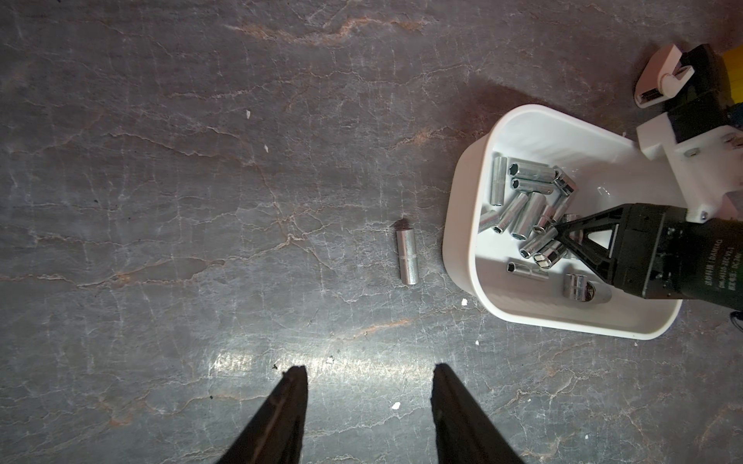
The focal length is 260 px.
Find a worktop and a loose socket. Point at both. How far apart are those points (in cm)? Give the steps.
Worktop: at (201, 200), depth ≈ 20.9 cm
Loose socket: at (406, 256), depth ≈ 23.8 cm
Gap in the image plane ≈ 17.5 cm
Depth gap = 23.8 − 20.9 = 2.9 cm
Distance = √(gap in the image plane² + depth gap²) = √(17.5² + 2.9²) = 17.7 cm
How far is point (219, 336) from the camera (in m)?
0.21
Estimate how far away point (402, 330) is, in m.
0.25
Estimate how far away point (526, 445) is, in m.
0.29
